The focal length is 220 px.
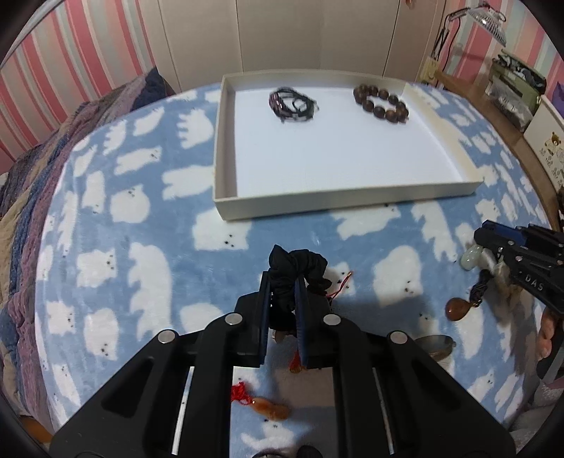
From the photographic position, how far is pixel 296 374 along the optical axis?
139 millimetres

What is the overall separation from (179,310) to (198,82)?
3.463 ft

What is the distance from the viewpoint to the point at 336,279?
17.4 cm

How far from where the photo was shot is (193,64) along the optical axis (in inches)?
28.78

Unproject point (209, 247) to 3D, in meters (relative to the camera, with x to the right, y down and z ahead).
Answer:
(-0.063, 0.020, 0.184)

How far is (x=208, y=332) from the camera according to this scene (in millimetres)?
65

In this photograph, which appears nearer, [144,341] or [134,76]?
[144,341]

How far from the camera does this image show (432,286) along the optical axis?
0.553 feet

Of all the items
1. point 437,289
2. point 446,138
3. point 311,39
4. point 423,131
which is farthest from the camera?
point 311,39

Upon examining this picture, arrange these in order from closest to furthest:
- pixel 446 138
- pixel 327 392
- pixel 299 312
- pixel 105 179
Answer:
pixel 299 312
pixel 327 392
pixel 105 179
pixel 446 138

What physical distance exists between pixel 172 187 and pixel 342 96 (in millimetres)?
285

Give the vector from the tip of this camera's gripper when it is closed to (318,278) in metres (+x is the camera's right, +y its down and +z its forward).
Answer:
(0.023, -0.002, 0.000)

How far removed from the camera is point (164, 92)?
72.5 centimetres

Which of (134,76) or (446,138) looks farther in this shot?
(134,76)

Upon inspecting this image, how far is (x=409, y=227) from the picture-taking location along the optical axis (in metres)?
0.197

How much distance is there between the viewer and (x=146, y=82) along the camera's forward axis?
2.442 ft

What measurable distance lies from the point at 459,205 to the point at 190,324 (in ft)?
1.078

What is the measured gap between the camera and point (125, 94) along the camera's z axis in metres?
0.767

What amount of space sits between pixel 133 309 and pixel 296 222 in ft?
0.570

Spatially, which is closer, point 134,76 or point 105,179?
point 105,179

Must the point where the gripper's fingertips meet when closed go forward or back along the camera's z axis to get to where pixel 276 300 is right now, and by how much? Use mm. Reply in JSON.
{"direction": "back", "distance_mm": 20}

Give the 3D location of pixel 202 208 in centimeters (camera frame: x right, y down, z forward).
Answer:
(-7.7, -1.6, 20.1)

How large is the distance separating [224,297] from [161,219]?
10.2cm

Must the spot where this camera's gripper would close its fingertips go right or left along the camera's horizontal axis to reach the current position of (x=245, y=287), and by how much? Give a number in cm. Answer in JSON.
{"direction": "left", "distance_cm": 2.9}

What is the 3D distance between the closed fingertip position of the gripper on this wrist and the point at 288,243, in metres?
0.061

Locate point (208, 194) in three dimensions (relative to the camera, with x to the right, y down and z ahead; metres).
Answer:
(-0.073, -0.031, 0.209)

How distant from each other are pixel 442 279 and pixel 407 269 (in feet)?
0.153
